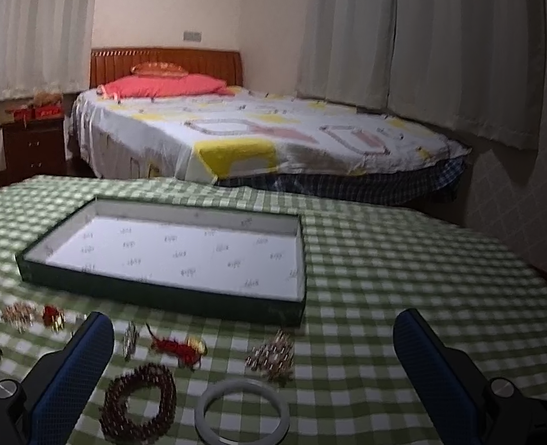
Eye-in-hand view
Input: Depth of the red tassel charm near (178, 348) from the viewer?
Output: Roughly 27.7 centimetres.
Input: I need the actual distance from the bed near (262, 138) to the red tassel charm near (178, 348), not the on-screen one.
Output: Roughly 67.1 centimetres.
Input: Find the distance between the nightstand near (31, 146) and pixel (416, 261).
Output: Roughly 232.3 centimetres.
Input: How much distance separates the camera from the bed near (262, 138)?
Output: Roughly 86.3 centimetres.
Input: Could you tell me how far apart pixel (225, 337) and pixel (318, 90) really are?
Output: Roughly 219.0 centimetres.
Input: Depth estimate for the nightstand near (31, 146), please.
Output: Roughly 183.7 centimetres.
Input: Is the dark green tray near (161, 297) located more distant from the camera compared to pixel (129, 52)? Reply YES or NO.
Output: NO.
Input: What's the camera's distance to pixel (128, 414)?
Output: Roughly 21.2 centimetres.
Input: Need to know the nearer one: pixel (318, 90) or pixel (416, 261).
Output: Pixel (416, 261).
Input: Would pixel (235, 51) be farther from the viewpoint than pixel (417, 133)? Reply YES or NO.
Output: YES.
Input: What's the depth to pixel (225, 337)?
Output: Roughly 30.8 centimetres.
